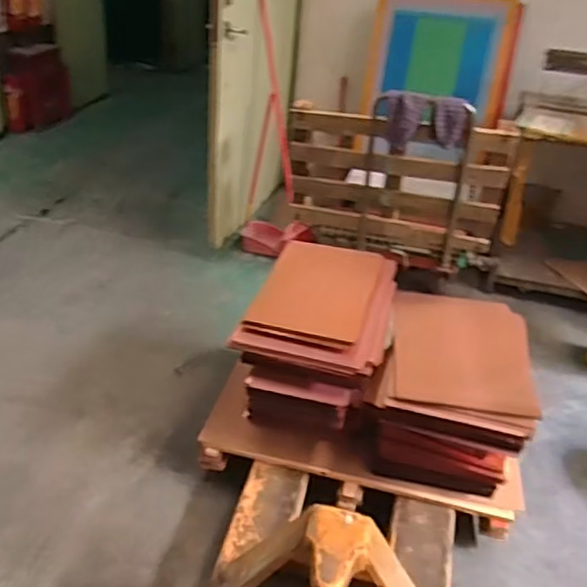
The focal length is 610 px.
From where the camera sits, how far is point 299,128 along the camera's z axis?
267.4 centimetres

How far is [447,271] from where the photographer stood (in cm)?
279.5

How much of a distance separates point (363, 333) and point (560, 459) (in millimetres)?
1011

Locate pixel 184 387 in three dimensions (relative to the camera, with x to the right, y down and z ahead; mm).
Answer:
(-403, 345, 2246)

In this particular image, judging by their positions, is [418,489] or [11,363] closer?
[418,489]

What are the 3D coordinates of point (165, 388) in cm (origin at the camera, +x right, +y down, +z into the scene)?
(-47.0, 35.1, 224.4)

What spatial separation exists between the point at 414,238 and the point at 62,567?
6.361 ft

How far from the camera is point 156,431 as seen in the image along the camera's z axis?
2.019 metres

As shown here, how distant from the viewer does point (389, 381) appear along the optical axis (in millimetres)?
1597

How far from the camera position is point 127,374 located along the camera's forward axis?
2342 millimetres

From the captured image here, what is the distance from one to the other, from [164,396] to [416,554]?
1057 mm

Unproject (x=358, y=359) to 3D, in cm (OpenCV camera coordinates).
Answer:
(17.1, 17.4, 161.0)

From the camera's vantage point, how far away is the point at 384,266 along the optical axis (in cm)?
192.3

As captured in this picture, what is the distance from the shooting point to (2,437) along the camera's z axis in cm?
199.1

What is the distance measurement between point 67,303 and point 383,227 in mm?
1479

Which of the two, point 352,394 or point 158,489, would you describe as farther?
point 158,489

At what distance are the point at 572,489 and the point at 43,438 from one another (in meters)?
1.753

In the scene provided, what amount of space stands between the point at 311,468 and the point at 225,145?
1.699m

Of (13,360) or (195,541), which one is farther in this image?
(13,360)

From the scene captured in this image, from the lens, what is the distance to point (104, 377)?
2.337 m

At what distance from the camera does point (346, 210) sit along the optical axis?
2.863 metres

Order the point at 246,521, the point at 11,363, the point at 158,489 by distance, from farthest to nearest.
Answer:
the point at 11,363, the point at 158,489, the point at 246,521

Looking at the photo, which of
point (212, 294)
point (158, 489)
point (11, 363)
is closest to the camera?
point (158, 489)
